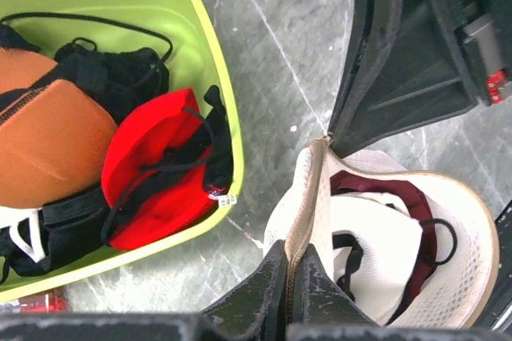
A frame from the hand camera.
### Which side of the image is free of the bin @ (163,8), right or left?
right

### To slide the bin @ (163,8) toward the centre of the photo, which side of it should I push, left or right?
left

